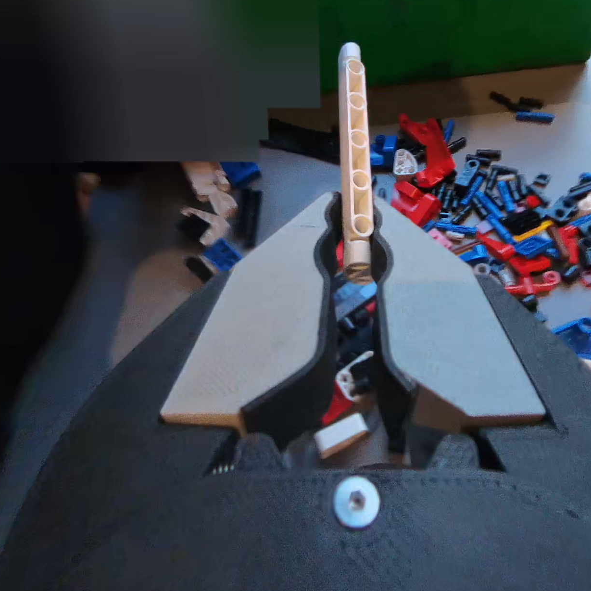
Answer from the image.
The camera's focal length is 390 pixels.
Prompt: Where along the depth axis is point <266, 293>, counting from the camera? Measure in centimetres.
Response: 9.2 centimetres

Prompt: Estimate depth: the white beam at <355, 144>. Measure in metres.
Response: 0.120 metres

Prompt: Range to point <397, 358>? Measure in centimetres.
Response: 7.5 centimetres

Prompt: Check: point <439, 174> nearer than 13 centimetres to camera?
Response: No

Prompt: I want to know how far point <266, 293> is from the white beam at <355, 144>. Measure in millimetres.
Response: 62 millimetres

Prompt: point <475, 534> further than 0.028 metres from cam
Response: Yes

